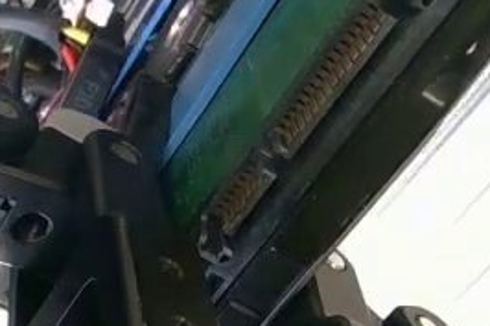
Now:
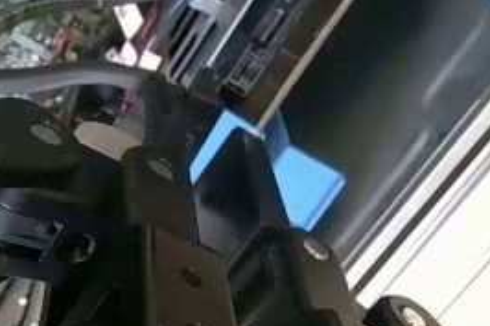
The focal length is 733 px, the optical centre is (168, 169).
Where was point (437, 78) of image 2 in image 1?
hidden
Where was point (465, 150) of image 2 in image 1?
hidden
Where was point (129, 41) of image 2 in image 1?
out of view
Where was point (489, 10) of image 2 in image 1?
out of view
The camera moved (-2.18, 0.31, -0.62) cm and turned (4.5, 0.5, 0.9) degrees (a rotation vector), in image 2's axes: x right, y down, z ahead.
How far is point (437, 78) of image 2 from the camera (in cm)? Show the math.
Same point in image 1: hidden, so can't triangulate
Estimated depth ≈ 23.5 cm
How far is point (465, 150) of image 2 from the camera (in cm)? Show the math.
Same point in image 1: hidden, so can't triangulate
Estimated depth ≈ 20.5 cm
